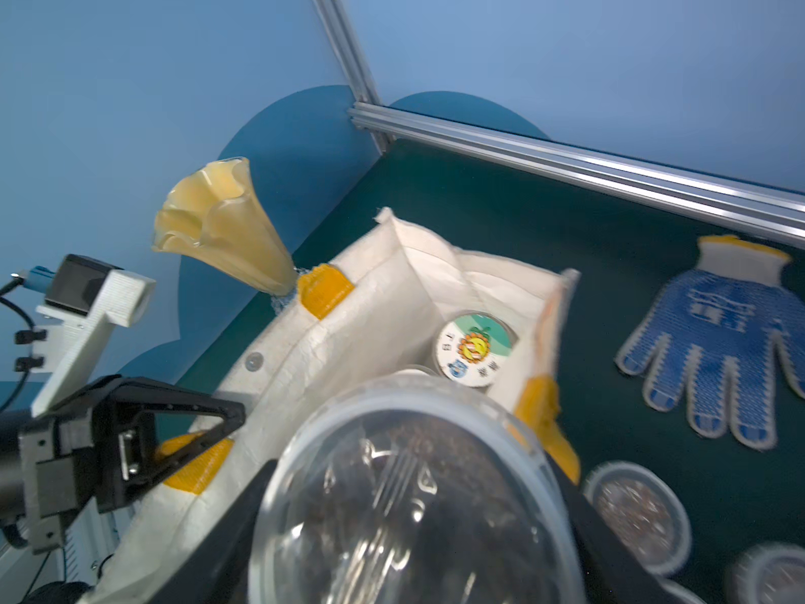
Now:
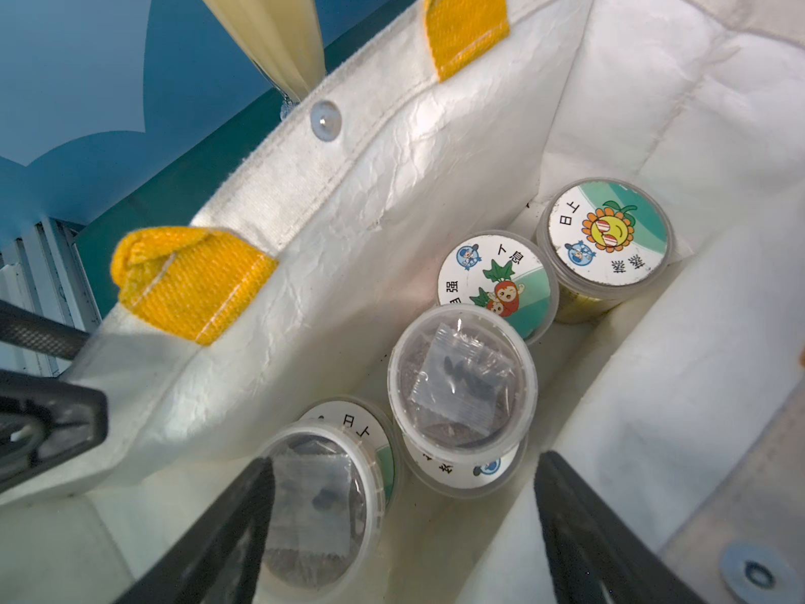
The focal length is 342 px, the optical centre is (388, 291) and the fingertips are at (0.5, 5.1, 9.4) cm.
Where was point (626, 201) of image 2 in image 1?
[483, 325]
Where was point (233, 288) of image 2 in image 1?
[210, 460]
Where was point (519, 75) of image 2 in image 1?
[371, 298]
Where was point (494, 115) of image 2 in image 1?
[365, 318]
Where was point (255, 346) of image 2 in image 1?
[229, 489]
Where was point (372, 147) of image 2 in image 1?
[285, 362]
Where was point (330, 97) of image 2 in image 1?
[255, 350]
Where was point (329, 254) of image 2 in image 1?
[269, 423]
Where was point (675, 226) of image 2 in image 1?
[514, 335]
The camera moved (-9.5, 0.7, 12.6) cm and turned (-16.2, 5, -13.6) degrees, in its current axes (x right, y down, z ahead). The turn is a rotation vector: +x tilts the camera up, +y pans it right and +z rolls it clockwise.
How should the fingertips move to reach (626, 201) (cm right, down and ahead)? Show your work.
Same point in image 1: (483, 325)
Lens distortion: small
Without the rotation = (483, 325) rotated by (16.2, -5, 13.6) degrees = (453, 246)
Parallax in x = 453 - 626 = -173 px
Pixels from centre = 453 - 388 = 65 px
Depth = (focal length · move right - pixels from centre · move ahead) / parallax = (342 · (-9.5) - 65 · 12.6) / (-173) = (-3249 - 819) / (-173) = -4068 / (-173) = 23.5 cm
Right of the camera ≈ 16.3 cm
Down from the camera ≈ -5.7 cm
Offset = (right, down, depth) - fingertips = (16.3, -5.7, 23.5) - (0.5, 5.1, 9.4) = (15.8, -10.8, 14.1) cm
Between the fingers? no
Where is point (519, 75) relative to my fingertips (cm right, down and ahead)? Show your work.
Same point in image 1: (371, 298)
Lens distortion: small
Without the rotation = (371, 298) rotated by (16.2, -5, 13.6) degrees = (350, 192)
Parallax in x = 350 - 519 = -169 px
Pixels from centre = 350 - 388 = -38 px
Depth = (focal length · move right - pixels from centre · move ahead) / parallax = (342 · (-9.5) - (-38) · 12.6) / (-169) = (-3249 - (-478.8)) / (-169) = -2770.2 / (-169) = 16.4 cm
Right of the camera ≈ 6.3 cm
Down from the camera ≈ -9.6 cm
Offset = (right, down, depth) - fingertips = (6.3, -9.6, 16.4) - (0.5, 5.1, 9.4) = (5.8, -14.7, 7.0) cm
Between the fingers? no
